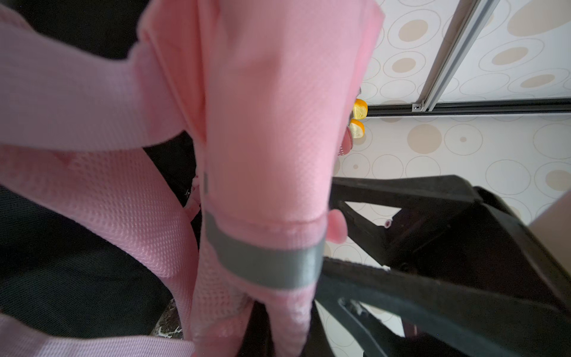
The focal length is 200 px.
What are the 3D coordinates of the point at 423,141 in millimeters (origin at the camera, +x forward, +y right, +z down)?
(729, 511, -125)

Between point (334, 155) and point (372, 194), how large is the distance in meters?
0.043

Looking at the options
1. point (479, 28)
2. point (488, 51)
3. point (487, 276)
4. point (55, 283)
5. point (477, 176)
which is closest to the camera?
point (487, 276)

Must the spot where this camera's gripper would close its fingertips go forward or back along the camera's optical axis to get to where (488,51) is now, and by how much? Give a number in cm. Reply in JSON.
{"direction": "forward", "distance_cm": 38.7}

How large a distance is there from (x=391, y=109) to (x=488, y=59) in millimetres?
281

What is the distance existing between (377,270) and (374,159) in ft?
2.574

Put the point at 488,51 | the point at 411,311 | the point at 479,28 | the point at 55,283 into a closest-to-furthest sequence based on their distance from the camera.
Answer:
the point at 411,311 < the point at 55,283 < the point at 479,28 < the point at 488,51

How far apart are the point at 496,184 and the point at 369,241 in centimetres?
81.1

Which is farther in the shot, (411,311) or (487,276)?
(487,276)

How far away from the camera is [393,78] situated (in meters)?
0.626

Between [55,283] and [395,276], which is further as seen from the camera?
[55,283]

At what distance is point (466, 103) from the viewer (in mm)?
675

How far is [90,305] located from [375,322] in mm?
198

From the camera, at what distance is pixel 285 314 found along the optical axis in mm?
68

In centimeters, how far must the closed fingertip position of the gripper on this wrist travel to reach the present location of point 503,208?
12.1

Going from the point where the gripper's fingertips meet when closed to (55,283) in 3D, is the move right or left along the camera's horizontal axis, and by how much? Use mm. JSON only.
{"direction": "left", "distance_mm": 151}

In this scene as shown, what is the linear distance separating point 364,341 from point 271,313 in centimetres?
4.4

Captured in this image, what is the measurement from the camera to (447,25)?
44.0 cm

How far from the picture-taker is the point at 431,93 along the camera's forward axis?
0.625 m

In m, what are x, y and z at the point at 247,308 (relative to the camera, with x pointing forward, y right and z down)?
(0.088, -0.016, 0.054)

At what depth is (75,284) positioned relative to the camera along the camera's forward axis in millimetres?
141

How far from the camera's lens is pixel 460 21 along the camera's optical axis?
426 millimetres

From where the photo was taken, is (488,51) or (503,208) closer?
(503,208)

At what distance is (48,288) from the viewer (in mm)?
129

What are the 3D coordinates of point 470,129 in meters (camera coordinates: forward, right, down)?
(0.685, 0.643, -0.155)

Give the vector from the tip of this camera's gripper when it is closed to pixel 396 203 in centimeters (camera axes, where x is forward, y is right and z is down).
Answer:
(0.6, 5.7, -3.8)

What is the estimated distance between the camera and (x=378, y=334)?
82 mm
